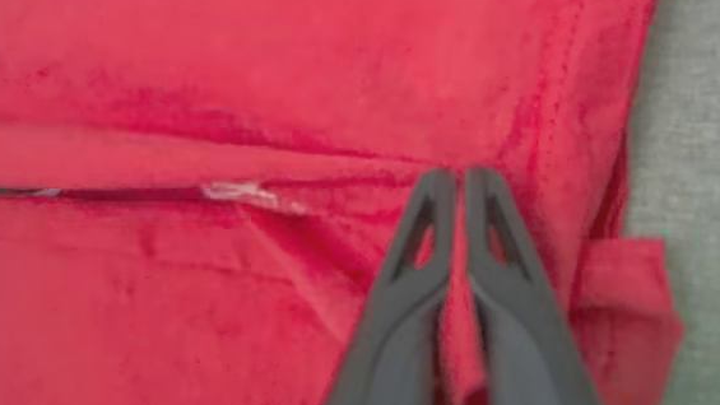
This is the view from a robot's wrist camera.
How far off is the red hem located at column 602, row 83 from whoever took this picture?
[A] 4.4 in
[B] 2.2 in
A
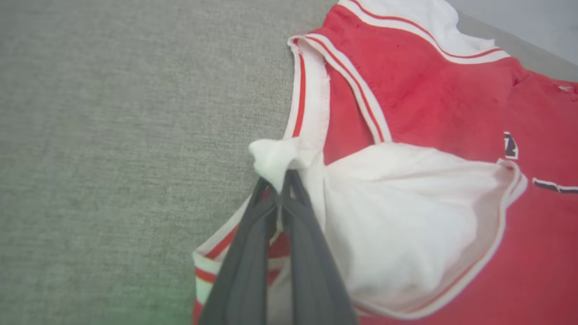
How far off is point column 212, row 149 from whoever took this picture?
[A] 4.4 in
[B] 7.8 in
A
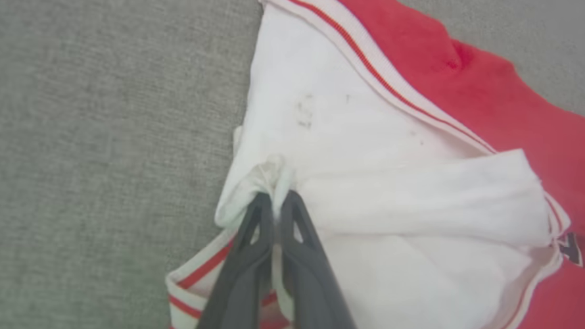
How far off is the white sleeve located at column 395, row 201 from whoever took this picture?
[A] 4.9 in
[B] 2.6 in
A
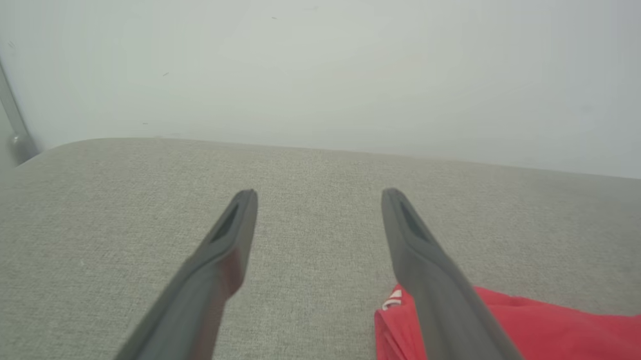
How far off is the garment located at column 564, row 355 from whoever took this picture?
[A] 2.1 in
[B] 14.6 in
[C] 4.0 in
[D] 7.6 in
D
